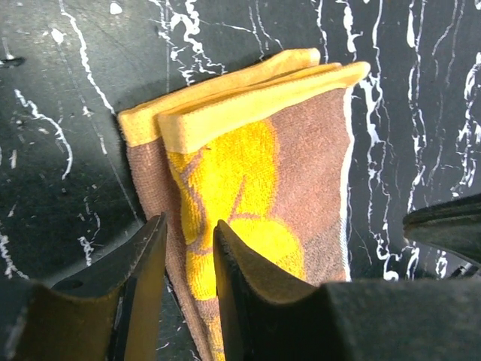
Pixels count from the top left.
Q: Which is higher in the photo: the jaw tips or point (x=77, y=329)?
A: the jaw tips
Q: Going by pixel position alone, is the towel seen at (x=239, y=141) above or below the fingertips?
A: above
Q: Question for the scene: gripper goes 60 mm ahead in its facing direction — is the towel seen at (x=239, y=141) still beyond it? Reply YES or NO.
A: NO
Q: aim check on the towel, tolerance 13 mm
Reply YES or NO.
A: NO
